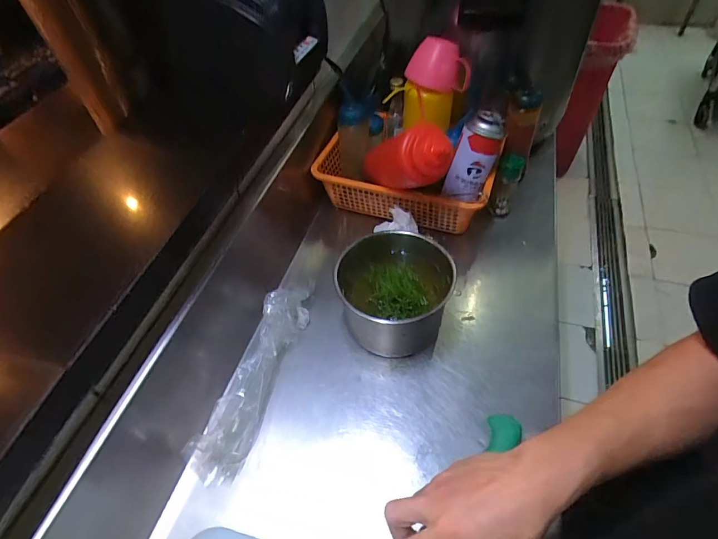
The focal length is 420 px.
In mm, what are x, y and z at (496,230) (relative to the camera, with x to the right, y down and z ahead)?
(247, -70, 748)

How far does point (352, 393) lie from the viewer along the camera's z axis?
55.0 centimetres

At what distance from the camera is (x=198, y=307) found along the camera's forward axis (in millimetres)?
589

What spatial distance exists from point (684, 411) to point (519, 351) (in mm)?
265

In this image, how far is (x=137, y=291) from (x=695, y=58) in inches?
109.25

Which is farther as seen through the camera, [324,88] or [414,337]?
[324,88]

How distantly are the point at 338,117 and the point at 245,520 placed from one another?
588mm

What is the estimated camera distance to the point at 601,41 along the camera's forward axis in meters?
1.291

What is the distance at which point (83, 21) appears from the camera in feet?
2.095

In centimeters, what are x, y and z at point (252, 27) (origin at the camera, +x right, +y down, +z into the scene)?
(-12.9, -29.3, 50.5)

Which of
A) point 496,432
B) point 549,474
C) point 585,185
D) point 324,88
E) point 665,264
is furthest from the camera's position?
point 585,185

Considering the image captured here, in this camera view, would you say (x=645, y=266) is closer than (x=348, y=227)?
No

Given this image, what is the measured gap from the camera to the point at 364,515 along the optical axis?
501mm

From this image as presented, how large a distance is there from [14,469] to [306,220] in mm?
616

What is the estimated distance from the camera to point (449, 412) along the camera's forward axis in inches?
20.44

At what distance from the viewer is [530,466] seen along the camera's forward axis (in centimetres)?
32.0

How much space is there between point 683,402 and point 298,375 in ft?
1.359

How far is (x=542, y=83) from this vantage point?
71.5cm

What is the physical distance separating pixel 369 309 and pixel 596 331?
1218mm

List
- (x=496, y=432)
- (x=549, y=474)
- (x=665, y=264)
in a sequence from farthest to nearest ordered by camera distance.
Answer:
(x=665, y=264) → (x=496, y=432) → (x=549, y=474)

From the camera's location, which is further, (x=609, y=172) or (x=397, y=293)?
(x=609, y=172)

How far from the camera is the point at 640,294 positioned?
1.550m

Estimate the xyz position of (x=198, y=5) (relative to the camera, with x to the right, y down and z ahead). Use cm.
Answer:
(-21.0, -34.4, 54.5)
